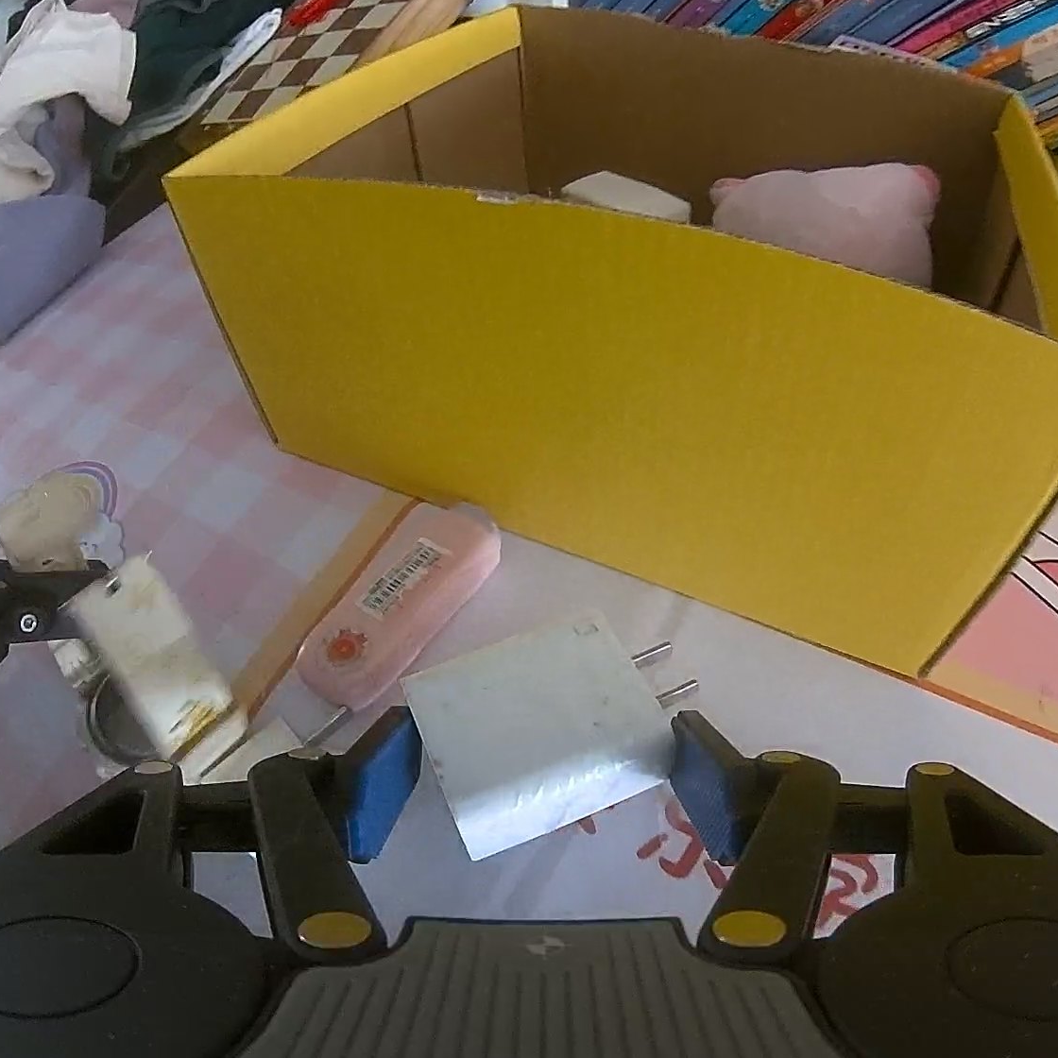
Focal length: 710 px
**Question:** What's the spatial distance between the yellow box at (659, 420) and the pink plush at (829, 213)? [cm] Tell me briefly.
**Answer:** roughly 14 centimeters

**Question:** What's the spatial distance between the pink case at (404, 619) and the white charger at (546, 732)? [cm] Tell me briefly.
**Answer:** roughly 7 centimeters

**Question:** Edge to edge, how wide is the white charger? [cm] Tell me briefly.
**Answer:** 5 centimeters, roughly.

